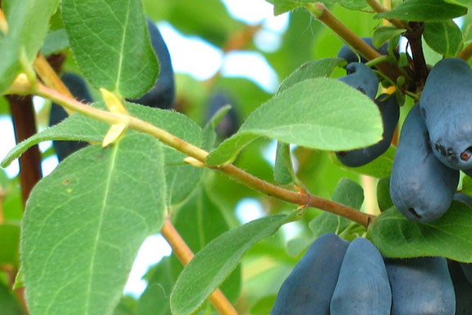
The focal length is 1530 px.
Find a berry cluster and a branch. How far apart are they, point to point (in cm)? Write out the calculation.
Berry cluster: pixel (423, 190), depth ≈ 25.7 cm
Branch: pixel (201, 158), depth ≈ 25.8 cm
Difference in the image plane ≈ 3.8 cm
Depth difference = 25.8 − 25.7 = 0.1 cm
Straight-line distance = √(difference in the image plane² + depth difference²) = √(3.8² + 0.1²) = 3.8 cm
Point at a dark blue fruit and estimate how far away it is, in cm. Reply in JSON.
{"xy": [308, 300], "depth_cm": 26.4}
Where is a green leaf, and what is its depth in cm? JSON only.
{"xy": [85, 253], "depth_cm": 23.2}
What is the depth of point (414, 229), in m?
0.269
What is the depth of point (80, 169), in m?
0.244
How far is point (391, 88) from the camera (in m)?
0.277
